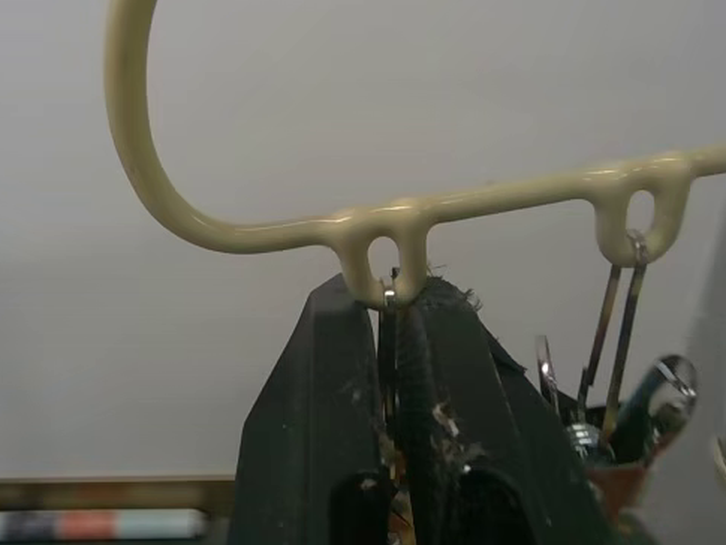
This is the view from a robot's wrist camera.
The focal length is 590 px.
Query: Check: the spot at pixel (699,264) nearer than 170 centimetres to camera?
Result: yes
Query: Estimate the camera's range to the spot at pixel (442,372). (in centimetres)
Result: I'd estimate 7.1 centimetres.
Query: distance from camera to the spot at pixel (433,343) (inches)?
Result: Approximately 3.0 inches.
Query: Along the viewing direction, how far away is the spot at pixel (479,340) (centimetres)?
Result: Estimated at 7.7 centimetres.
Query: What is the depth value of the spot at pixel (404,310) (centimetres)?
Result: Its depth is about 8.4 centimetres.
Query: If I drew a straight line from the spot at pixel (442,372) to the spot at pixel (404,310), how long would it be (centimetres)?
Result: About 1.5 centimetres.
